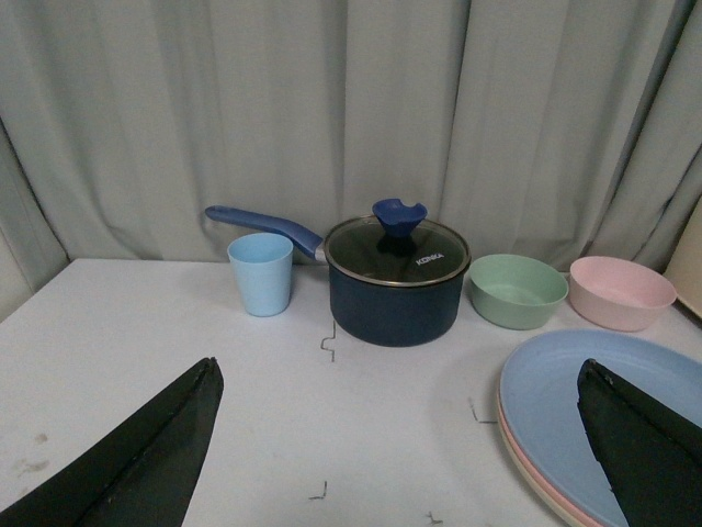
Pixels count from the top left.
### The point at (404, 302) vs the point at (623, 413): is the first one nearer the camera? Answer yes or no.
no

### Which sits closer to the camera, the point at (409, 349) or the point at (328, 216), in this frame? Answer in a sentence.
The point at (409, 349) is nearer.

### Does the point at (385, 233) or the point at (86, 437) sit farther from the camera? Answer in a sentence.
The point at (385, 233) is deeper.

### Let me check the distance from the point at (623, 413) to the point at (404, 302). Tell me briefly.
~37.6 centimeters

### Depth estimate for the point at (532, 149), please. Answer in a sentence.
It's about 52.5 centimeters away.

### Kindly provide the distance between the point at (86, 437) and the point at (409, 349). Tell me briefly.
Best guess: 33.0 centimeters.

